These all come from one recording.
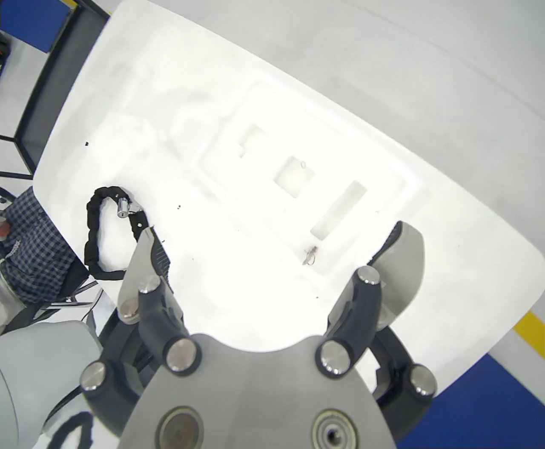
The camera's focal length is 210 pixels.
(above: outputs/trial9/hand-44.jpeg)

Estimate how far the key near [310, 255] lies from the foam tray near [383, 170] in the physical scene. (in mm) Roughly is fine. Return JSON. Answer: {"estimate_mm": 159}
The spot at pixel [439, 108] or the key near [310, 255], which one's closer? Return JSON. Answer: {"estimate": "key near [310, 255]"}
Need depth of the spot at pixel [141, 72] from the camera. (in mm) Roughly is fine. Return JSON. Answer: {"estimate_mm": 425}
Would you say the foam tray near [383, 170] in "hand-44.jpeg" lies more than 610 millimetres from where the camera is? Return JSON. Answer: {"estimate": false}
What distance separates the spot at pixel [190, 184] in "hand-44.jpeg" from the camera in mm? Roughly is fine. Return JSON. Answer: {"estimate_mm": 397}
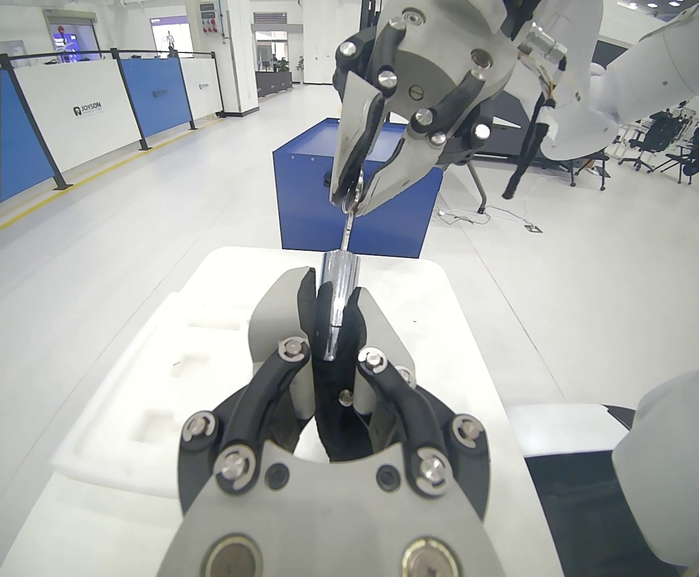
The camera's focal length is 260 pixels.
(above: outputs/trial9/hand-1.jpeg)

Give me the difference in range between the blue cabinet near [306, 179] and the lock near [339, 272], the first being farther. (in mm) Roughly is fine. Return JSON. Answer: {"estimate_mm": 522}
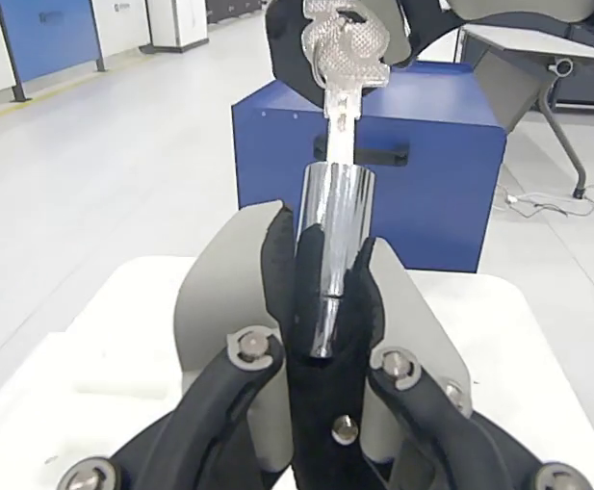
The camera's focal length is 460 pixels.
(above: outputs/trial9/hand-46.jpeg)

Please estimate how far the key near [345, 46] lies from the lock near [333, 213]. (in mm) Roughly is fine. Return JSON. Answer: {"estimate_mm": 61}
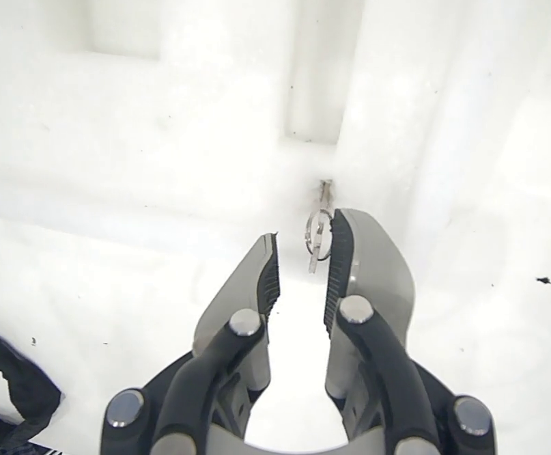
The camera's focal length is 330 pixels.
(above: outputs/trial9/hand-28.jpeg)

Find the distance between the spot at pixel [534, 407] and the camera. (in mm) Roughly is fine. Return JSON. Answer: {"estimate_mm": 211}
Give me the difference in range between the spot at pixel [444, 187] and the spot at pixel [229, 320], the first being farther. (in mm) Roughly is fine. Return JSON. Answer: {"estimate_mm": 42}
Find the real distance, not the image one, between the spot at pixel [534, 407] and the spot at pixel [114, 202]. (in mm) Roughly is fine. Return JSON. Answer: {"estimate_mm": 309}
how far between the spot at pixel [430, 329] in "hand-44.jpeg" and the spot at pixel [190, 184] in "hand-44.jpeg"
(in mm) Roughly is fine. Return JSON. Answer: {"estimate_mm": 472}
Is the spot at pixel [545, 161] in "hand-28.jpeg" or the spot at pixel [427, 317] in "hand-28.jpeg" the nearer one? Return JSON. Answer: {"estimate": "spot at pixel [545, 161] in \"hand-28.jpeg\""}
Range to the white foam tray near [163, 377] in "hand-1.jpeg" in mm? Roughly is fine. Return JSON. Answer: {"estimate_mm": 366}
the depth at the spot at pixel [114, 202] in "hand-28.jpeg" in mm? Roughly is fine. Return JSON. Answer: {"estimate_mm": 165}
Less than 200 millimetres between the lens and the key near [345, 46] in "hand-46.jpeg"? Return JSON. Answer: {"estimate": true}
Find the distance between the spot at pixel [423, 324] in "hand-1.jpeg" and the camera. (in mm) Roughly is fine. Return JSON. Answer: {"estimate_mm": 511}
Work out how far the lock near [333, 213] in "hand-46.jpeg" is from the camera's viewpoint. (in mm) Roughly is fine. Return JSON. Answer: {"estimate_mm": 121}
